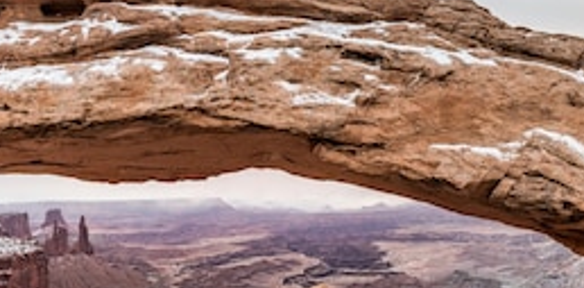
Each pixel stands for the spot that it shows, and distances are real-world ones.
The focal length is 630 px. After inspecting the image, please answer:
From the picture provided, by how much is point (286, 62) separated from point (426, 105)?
2706 millimetres

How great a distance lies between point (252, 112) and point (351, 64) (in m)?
2.20

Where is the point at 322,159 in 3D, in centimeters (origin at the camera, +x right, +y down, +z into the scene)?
(53, 26, 1179)

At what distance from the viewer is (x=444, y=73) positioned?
11.9m

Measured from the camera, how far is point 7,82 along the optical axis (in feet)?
38.5

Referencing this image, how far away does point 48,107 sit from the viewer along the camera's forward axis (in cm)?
1143

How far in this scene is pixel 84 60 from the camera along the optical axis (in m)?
12.1

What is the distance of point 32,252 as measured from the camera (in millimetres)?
52533

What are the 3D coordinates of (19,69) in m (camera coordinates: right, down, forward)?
(-5.49, -1.51, 12.08)

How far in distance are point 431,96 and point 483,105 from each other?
962 mm

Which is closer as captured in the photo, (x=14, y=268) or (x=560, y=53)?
(x=560, y=53)

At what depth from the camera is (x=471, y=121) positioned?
38.7ft

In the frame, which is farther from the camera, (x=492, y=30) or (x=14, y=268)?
(x=14, y=268)

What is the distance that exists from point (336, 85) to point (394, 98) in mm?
1100

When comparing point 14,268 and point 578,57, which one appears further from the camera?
point 14,268

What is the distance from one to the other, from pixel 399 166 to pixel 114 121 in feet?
17.2

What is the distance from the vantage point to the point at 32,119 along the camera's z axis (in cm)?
1137

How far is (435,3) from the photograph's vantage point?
1355 cm

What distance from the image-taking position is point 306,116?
11.4 meters

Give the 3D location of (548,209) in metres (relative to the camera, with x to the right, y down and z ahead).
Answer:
(4.33, 1.07, 11.25)

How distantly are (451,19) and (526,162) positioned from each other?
3582 millimetres
